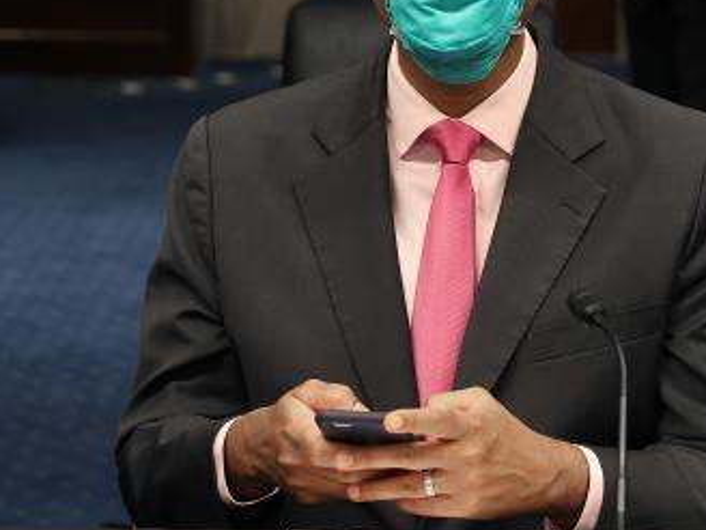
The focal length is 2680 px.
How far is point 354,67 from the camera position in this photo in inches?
125

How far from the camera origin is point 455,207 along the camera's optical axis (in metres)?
3.00

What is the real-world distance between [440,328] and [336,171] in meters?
0.22

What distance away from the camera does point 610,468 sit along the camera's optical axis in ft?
9.25

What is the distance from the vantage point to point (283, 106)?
3.13m

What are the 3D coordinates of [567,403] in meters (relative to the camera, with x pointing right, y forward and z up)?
(0.24, 2.95, -0.15)

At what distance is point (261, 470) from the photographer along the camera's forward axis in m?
2.79

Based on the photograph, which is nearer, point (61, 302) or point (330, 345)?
point (330, 345)

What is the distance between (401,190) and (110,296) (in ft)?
13.8

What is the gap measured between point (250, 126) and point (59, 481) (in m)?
2.56

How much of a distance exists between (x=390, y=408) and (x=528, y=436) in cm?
28

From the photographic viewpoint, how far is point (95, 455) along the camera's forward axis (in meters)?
5.75

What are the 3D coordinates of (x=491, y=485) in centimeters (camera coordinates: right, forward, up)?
(14, 270, -22)

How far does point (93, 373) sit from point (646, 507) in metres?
3.71

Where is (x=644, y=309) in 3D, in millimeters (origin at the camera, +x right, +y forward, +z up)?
(325, 2974, -49)

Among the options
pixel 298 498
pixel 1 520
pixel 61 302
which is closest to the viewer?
pixel 298 498

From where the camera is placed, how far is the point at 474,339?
294 centimetres

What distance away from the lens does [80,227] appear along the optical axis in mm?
8081

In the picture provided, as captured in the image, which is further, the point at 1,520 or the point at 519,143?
the point at 1,520

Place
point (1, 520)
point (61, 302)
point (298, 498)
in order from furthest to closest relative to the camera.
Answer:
point (61, 302) > point (1, 520) > point (298, 498)

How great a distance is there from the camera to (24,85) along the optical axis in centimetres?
1084

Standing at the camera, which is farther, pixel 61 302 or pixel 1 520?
pixel 61 302

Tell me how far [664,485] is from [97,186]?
6.00 meters
